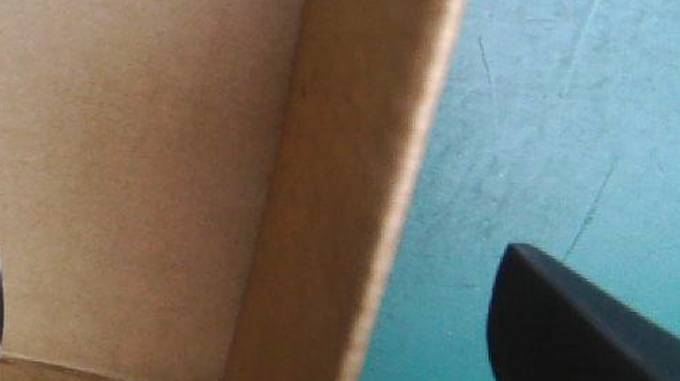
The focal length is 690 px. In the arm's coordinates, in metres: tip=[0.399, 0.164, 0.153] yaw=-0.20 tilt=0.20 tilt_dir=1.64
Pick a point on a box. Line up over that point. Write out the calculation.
Box: pixel (58, 58)
Where the gripper would land: (257, 179)
Gap right in the image ≈ -0.055 m
Gap up in the image ≈ 0.033 m
Image right, in the arm's axes = (cos(yaw), sin(yaw)) = (cos(-0.20), sin(-0.20)) = (0.980, -0.199)
Image up, in the arm's axes = (-sin(yaw), cos(yaw)) = (0.199, 0.980)
Move = gap right * image right + gap up * image up = -0.055 * (0.980, -0.199) + 0.033 * (0.199, 0.980) = (-0.047, 0.043) m
Goal = tip + move = (0.399, 0.164) + (-0.047, 0.043) = (0.352, 0.207) m
Length of the move = sqrt((-0.047)^2 + 0.043^2) = 0.064 m
Lined up before the move (within 0.02 m)? 0.064 >= 0.02, so no
